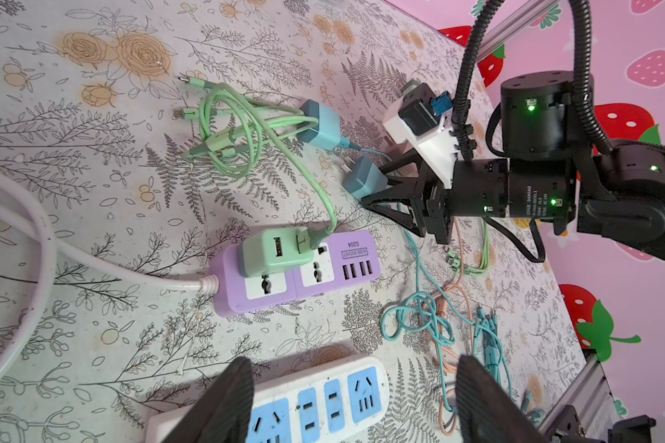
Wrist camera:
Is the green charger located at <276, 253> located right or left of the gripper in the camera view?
left
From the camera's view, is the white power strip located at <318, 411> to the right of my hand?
no
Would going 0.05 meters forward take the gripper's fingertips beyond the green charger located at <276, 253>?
no
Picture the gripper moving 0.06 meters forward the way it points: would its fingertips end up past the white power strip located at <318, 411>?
no
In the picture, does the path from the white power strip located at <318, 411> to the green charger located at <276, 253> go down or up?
up
